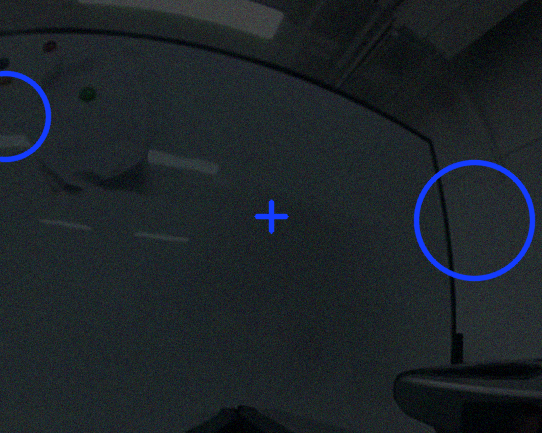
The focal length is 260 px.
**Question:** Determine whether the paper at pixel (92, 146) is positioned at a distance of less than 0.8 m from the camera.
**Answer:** Yes

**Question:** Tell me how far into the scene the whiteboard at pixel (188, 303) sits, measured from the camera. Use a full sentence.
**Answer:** The whiteboard at pixel (188, 303) appears at a camera distance of 0.339 m.

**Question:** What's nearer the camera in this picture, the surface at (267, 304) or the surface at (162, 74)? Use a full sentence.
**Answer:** Comparing the surface at (267, 304) and the surface at (162, 74), the smaller distance from the camera belongs to the surface at (267, 304).

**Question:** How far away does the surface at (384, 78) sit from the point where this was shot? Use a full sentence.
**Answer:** The distance from the camera to the surface at (384, 78) is 2.134 m.

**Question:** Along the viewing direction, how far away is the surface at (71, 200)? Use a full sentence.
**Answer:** The distance from the camera to the surface at (71, 200) is 0.322 m.

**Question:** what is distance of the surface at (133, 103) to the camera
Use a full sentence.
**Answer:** In this image, the depth of the surface at (133, 103) is roughly 0.385 m.

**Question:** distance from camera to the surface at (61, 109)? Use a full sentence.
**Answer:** The camera depth at the surface at (61, 109) is 0.361 m.

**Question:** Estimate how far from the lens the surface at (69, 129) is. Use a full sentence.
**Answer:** In camera coordinates, the surface at (69, 129) has a depth of 0.354 m.

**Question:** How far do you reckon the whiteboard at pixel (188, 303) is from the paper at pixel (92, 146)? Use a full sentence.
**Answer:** The whiteboard at pixel (188, 303) and the paper at pixel (92, 146) sit about 0.289 m from each other.

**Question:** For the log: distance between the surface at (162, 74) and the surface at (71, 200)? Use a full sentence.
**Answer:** The distance of the surface at (162, 74) from the surface at (71, 200) is about 0.301 m.

